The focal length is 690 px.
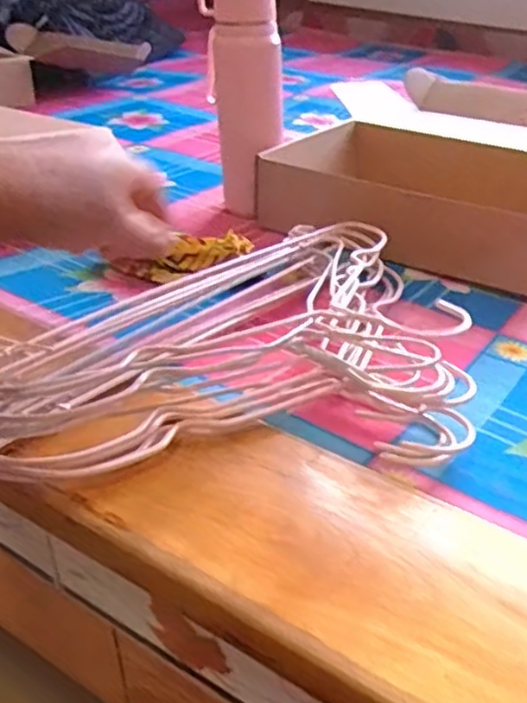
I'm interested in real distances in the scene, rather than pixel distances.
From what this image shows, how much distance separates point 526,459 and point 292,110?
113.0cm

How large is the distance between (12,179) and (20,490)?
18.7 cm

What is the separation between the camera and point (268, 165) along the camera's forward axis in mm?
801

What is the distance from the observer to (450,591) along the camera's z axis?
1.174 feet

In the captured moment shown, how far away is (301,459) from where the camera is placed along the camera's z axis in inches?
18.03

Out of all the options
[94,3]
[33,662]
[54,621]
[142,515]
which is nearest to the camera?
[142,515]

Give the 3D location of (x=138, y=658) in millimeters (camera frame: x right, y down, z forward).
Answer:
(-94, 232, 521)

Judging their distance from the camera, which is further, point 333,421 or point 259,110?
point 259,110

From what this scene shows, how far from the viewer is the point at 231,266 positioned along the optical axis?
63.3 centimetres

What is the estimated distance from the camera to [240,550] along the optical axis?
380 mm

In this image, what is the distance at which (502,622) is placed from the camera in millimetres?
341

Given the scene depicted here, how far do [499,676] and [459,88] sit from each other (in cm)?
109.9

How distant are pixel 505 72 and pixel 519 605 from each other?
180.5 centimetres

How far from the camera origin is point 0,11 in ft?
5.056

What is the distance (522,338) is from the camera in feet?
2.125

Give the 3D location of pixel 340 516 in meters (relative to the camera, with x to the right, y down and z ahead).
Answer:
(0.046, 0.098, 0.404)

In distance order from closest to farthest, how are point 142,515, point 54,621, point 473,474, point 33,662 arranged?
point 142,515 → point 473,474 → point 54,621 → point 33,662

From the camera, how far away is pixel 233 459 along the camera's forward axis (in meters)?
0.452

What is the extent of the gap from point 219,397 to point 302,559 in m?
0.147

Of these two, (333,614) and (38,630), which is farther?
(38,630)

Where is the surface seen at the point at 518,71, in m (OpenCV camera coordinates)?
(0.690, -0.756, 1.831)

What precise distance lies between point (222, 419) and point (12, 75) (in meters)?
1.027

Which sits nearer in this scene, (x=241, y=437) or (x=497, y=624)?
(x=497, y=624)
